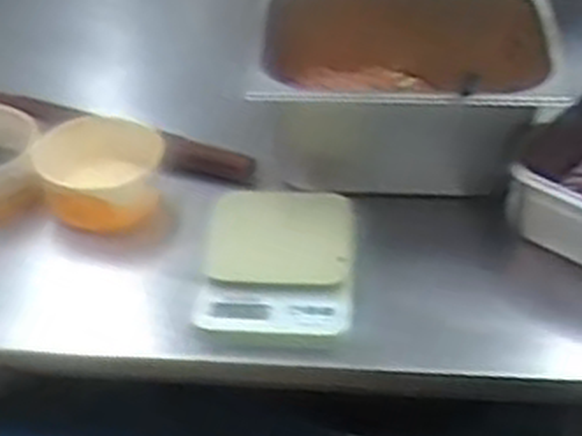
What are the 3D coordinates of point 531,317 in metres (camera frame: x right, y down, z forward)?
(0.230, 0.095, 0.952)

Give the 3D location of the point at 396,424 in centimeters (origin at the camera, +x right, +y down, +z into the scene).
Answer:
(11.1, 21.7, 103.9)

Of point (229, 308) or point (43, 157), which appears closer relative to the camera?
point (229, 308)

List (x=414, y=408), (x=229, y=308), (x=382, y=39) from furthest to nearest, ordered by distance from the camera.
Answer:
(x=382, y=39) → (x=414, y=408) → (x=229, y=308)

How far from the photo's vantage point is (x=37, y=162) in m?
1.032

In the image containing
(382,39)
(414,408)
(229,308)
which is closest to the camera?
(229,308)

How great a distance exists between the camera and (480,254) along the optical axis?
1.006 m

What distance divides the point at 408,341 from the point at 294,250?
0.452ft

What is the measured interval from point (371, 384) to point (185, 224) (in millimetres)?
252

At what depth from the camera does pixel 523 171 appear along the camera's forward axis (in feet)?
3.209

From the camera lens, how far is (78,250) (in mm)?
1034

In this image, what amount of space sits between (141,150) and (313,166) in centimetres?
18.6

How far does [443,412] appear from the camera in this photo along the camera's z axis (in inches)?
40.50

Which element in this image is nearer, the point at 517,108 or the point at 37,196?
the point at 517,108

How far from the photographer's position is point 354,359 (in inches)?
34.81

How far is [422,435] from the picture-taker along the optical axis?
1.042m

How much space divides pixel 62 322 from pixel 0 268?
0.120m

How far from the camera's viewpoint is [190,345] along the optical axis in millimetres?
905

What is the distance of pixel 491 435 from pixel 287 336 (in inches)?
11.40

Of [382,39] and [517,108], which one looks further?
[382,39]

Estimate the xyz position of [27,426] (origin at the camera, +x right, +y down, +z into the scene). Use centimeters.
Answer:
(-30.0, 23.7, 111.7)

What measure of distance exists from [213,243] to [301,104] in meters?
0.159

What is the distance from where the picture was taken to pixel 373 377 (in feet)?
2.912
